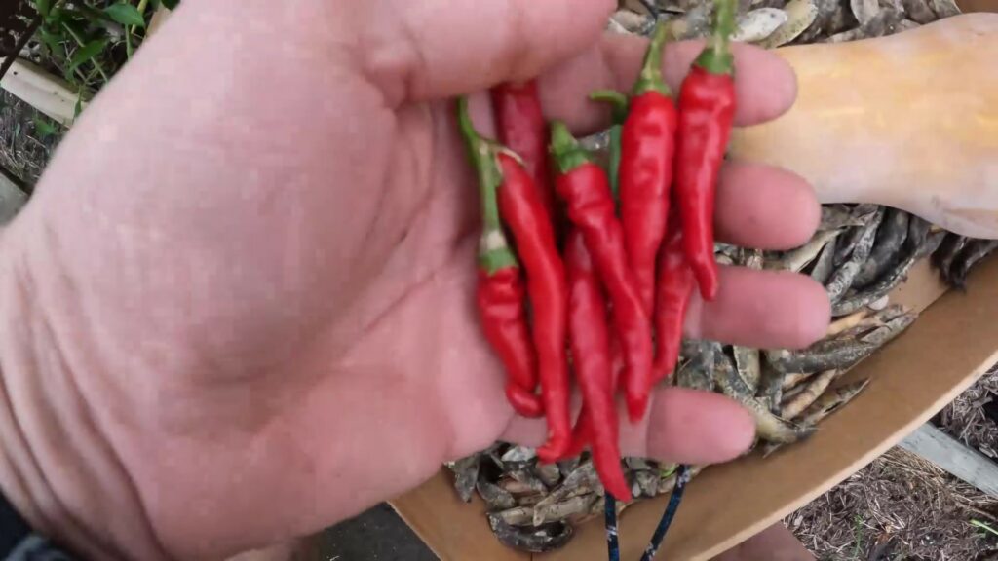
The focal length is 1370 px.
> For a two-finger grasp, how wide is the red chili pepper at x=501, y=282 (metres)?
0.008 m
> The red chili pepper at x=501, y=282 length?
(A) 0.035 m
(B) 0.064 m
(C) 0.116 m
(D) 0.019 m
B
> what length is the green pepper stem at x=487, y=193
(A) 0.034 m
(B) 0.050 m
A
